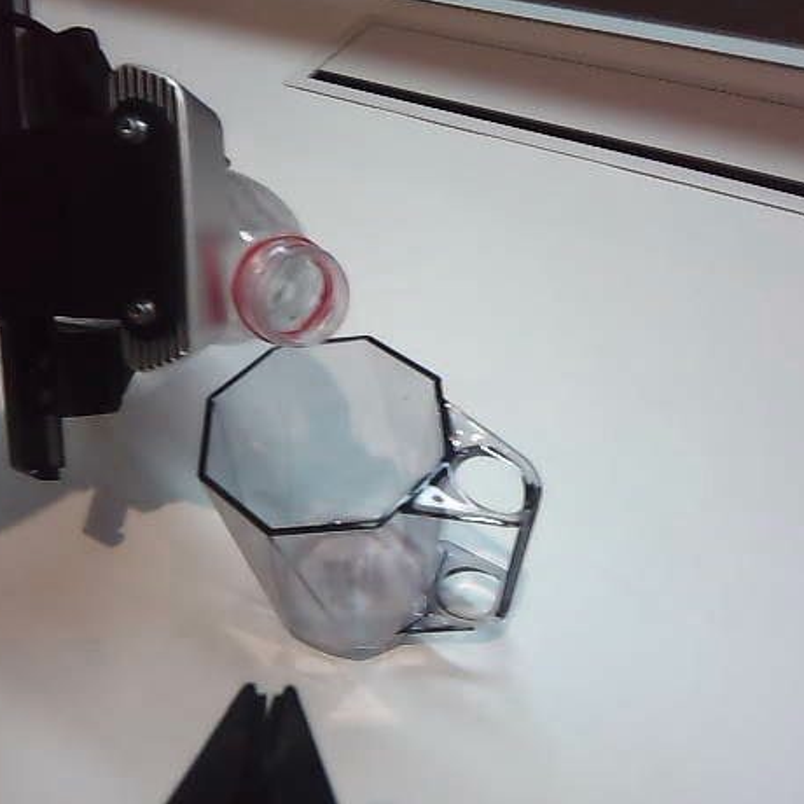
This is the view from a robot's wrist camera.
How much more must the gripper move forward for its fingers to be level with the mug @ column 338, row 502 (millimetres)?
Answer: About 196mm along the axis.
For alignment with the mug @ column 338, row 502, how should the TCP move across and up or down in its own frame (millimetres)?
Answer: Move 1mm to the right and 120mm down.
